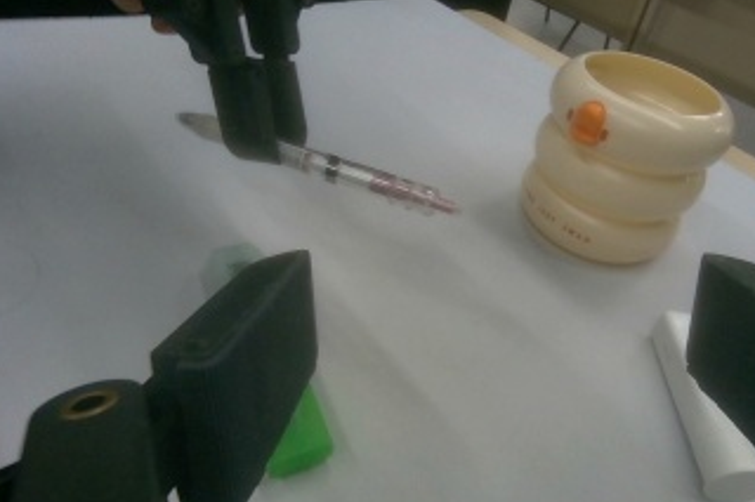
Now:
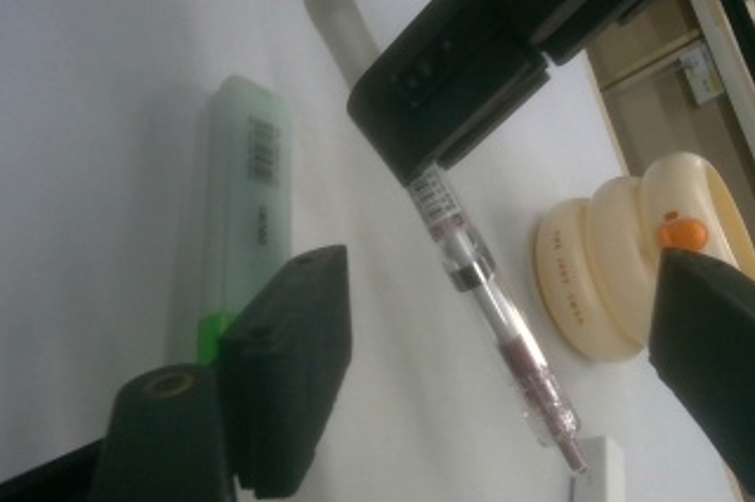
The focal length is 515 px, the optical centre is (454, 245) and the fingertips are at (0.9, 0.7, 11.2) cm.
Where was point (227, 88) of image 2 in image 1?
[211, 259]
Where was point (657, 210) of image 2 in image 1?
[564, 120]
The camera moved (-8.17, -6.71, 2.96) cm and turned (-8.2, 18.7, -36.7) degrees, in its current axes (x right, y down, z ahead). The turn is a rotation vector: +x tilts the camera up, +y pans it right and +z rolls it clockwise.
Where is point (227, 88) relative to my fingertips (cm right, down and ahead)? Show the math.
Same point in image 1: (211, 259)
Lens distortion: small
Corrected for the turn = (211, 259) rotated by (8.2, -18.7, 36.7) degrees = (40, -69)
Parallax in x = 40 - 227 = -187 px
Pixels from centre = 40 - 454 = -414 px
Depth = (focal length * move right - pixels from centre * move ahead) / parallax = (515 * (-8.17) - (-414) * 2.96) / (-187) = (-4207.55 - (-1225.44)) / (-187) = -2982.11 / (-187) = 15.9 cm
Right of the camera = (x - centre x) * depth / focal length = (227 - 454) * 15.9 / 515 = -7.0 cm
Down from the camera = (y - centre y) * depth / focal length = (88 - 245) * 15.9 / 515 = -4.8 cm
Offset = (right, down, depth) - fingertips = (-7.0, -4.8, 15.9) - (0.9, 0.7, 11.2) = (-7.9, -5.5, 4.7) cm
Is that point where the fingertips would close? no
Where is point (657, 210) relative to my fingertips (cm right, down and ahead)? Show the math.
Same point in image 1: (564, 120)
Lens distortion: small
Corrected for the turn = (564, 120) rotated by (8.2, -18.7, 36.7) degrees = (482, 90)
Parallax in x = 482 - 657 = -175 px
Pixels from centre = 482 - 454 = 28 px
Depth = (focal length * move right - pixels from centre * move ahead) / parallax = (515 * (-8.17) - 28 * 2.96) / (-175) = (-4207.55 - 82.88) / (-175) = -4290.43 / (-175) = 24.5 cm
Right of the camera = (x - centre x) * depth / focal length = (657 - 454) * 24.5 / 515 = 9.7 cm
Down from the camera = (y - centre y) * depth / focal length = (210 - 245) * 24.5 / 515 = -1.7 cm
Offset = (right, down, depth) - fingertips = (9.7, -1.7, 24.5) - (0.9, 0.7, 11.2) = (8.8, -2.4, 13.3) cm
Is that point where the fingertips would close? no
